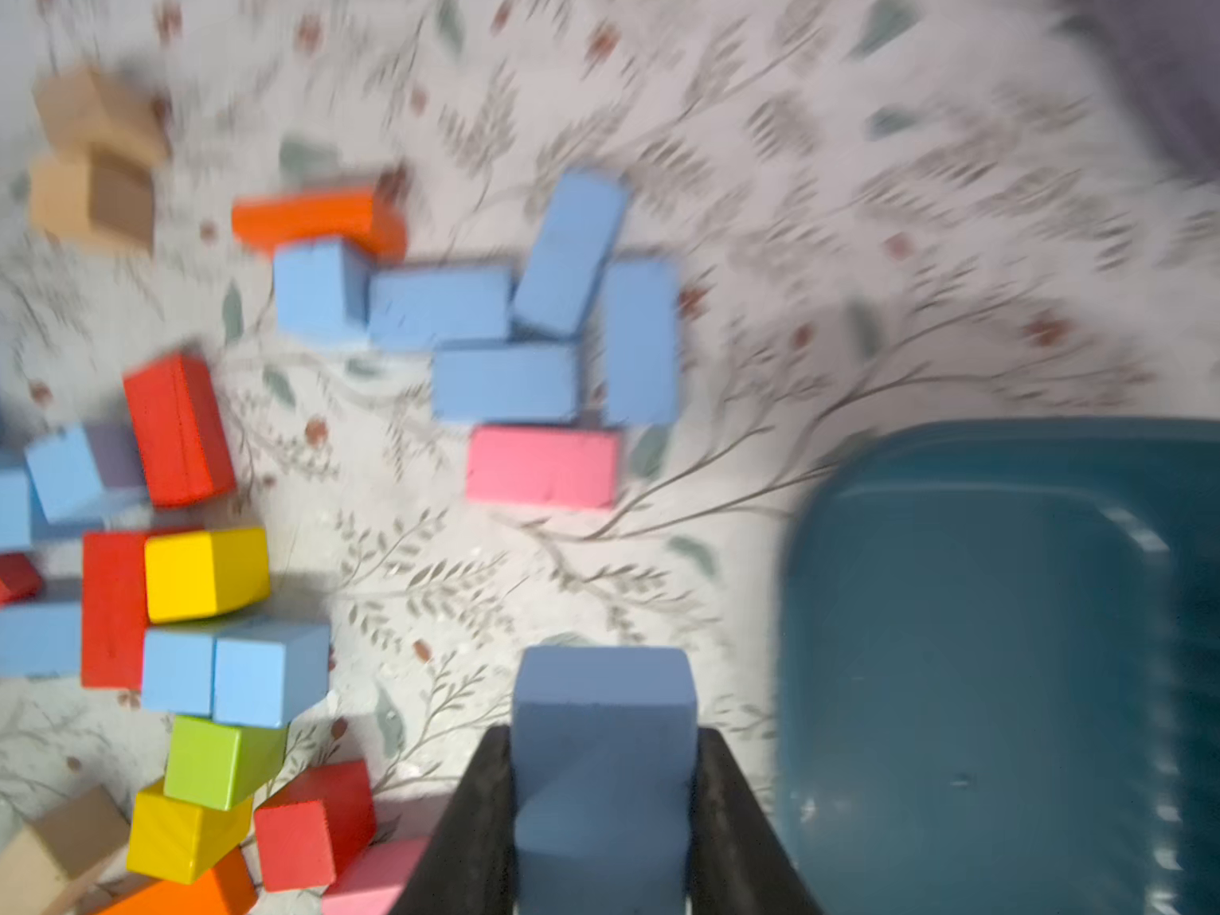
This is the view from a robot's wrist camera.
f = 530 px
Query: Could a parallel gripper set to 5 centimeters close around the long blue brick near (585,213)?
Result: Yes
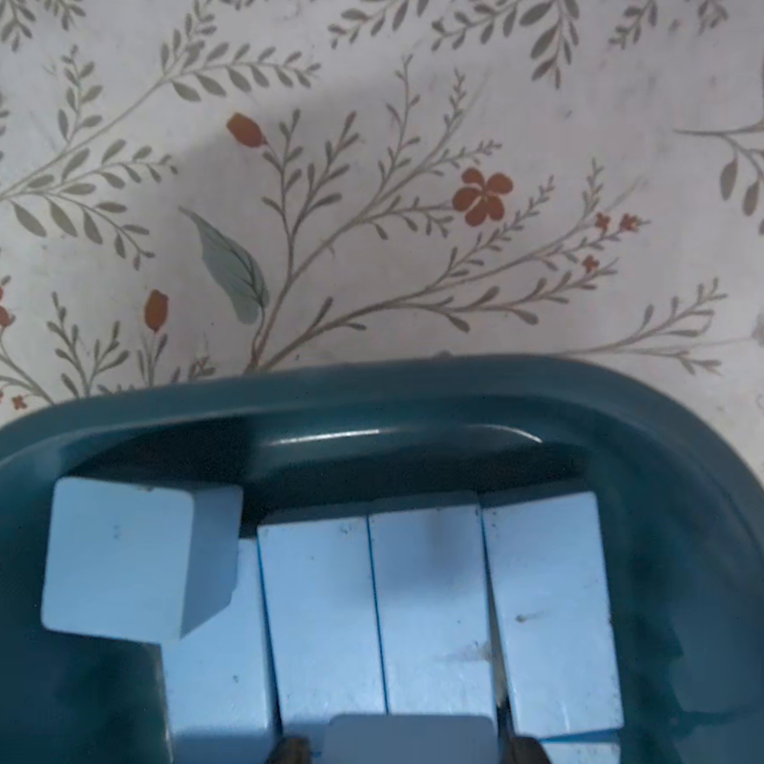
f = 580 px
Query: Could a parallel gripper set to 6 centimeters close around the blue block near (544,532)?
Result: Yes
